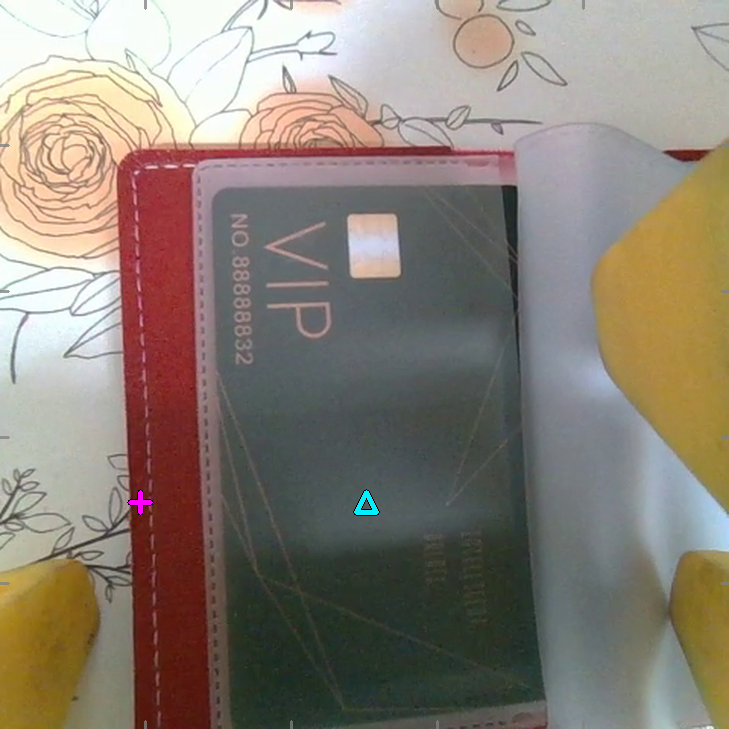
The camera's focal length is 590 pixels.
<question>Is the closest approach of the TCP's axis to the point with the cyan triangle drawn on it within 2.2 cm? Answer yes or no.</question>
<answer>Yes</answer>
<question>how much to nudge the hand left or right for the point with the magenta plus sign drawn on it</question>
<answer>Left: 3.8 cm</answer>
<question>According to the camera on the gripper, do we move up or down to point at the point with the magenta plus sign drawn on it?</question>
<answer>Up</answer>
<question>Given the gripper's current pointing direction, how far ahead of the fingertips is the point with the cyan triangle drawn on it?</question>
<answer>0.5 cm</answer>
